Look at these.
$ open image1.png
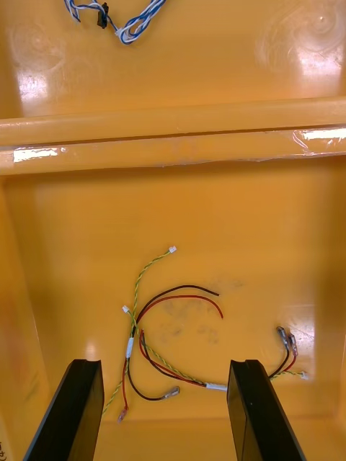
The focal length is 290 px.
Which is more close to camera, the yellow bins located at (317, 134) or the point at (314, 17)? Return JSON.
{"answer": "yellow bins located at (317, 134)"}
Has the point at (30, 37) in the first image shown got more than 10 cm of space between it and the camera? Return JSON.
{"answer": true}
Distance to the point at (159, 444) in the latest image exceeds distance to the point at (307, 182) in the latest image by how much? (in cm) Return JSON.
{"answer_cm": 4.9}
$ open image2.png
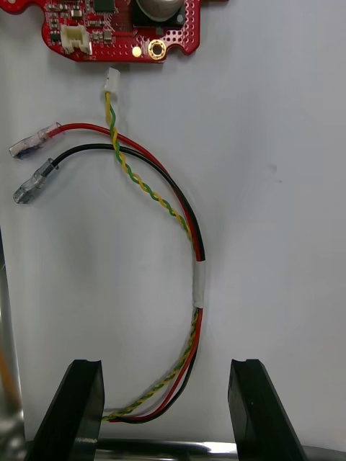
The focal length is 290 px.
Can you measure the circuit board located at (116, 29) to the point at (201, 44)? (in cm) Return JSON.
{"answer_cm": 3.0}
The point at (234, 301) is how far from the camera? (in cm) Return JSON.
{"answer_cm": 13.2}
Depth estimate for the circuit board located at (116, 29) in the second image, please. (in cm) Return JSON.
{"answer_cm": 9.1}
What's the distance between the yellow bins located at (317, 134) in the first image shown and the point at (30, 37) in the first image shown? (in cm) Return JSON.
{"answer_cm": 21.3}
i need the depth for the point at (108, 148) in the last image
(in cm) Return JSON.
{"answer_cm": 10.9}
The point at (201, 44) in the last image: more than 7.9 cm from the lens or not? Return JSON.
{"answer": true}
